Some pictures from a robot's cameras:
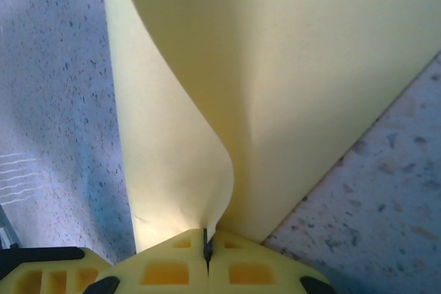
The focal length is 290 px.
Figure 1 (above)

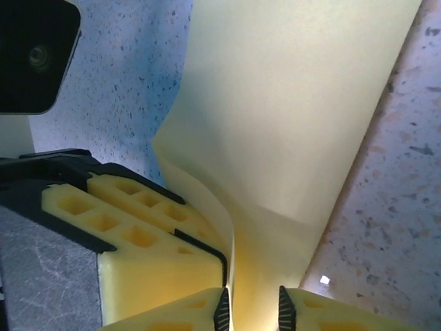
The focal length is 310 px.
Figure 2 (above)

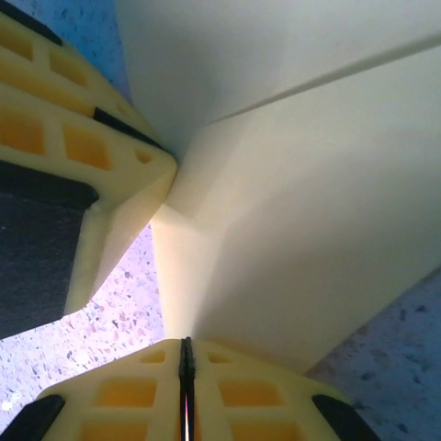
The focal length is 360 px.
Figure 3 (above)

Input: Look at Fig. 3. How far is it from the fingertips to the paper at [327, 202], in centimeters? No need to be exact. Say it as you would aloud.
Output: Five centimetres
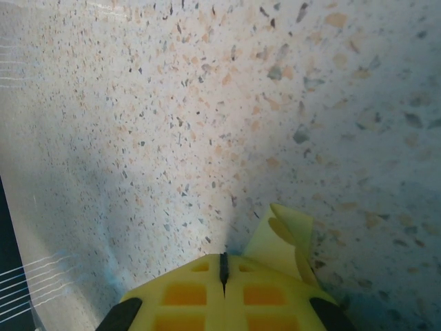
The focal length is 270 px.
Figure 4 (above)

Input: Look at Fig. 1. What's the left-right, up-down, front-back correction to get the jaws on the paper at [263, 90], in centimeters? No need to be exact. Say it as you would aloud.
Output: Right: one centimetre; up: five centimetres; forward: zero centimetres
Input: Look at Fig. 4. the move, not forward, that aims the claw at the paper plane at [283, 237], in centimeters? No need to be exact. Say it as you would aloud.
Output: Right: two centimetres; up: two centimetres
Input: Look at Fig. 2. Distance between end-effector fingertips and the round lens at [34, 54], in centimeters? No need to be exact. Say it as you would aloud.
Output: Eleven centimetres
